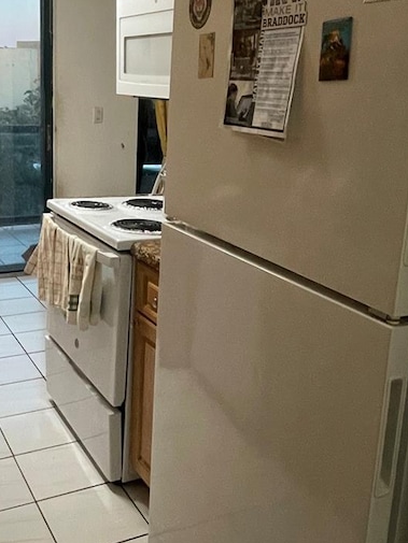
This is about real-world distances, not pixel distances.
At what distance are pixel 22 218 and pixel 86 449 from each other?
2518 millimetres

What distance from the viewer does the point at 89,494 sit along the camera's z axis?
2321 mm

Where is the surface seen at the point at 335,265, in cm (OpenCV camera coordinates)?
(20, -1, 101)

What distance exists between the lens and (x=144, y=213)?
105 inches

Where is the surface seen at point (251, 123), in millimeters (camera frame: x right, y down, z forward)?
(85, -267, 1160)

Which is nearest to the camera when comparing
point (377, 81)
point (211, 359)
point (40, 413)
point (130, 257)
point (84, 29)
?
point (377, 81)

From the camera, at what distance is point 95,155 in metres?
4.57

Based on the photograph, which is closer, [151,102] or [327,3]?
[327,3]

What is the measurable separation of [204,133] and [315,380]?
547 mm

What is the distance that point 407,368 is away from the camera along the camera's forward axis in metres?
0.97

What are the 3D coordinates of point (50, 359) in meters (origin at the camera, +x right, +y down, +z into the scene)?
(-0.66, 0.38, 2.79)

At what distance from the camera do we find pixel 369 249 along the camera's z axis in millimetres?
947

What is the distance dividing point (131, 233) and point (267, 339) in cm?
111

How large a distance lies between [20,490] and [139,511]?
0.43 m

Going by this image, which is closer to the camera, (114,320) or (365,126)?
(365,126)

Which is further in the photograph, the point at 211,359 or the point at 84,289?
the point at 84,289

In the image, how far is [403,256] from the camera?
907 millimetres

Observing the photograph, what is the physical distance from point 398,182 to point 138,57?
5.57ft

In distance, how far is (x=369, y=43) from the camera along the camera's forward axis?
2.97ft

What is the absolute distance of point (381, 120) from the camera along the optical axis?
901 millimetres

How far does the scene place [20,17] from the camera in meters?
4.26

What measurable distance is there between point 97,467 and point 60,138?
8.63 ft

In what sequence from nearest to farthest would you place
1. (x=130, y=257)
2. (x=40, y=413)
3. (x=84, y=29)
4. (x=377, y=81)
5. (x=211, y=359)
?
(x=377, y=81) < (x=211, y=359) < (x=130, y=257) < (x=40, y=413) < (x=84, y=29)
